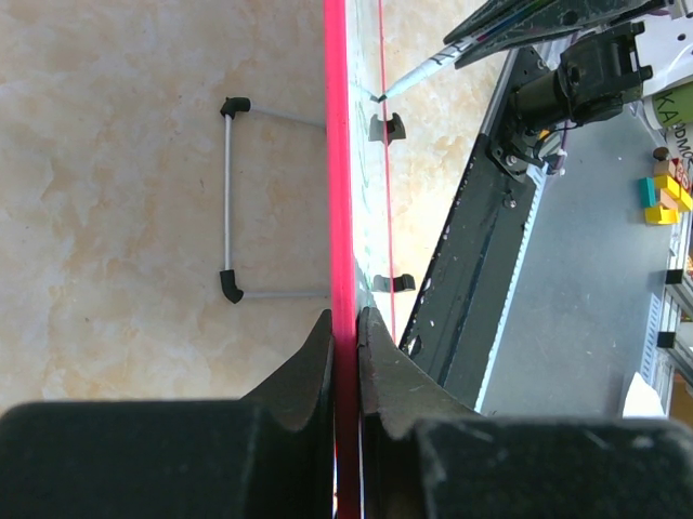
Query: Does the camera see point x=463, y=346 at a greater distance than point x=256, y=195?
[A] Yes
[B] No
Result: A
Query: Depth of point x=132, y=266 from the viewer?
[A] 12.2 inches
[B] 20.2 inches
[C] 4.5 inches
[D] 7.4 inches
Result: A
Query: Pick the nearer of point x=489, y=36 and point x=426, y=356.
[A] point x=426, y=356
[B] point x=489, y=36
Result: B
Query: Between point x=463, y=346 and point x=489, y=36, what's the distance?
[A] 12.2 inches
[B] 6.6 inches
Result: A
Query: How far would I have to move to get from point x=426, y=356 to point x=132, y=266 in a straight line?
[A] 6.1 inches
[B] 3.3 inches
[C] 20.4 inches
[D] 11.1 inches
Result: D
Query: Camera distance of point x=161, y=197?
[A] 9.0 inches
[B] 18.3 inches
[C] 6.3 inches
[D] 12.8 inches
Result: D
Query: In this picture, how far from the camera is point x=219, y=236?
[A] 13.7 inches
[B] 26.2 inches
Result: A
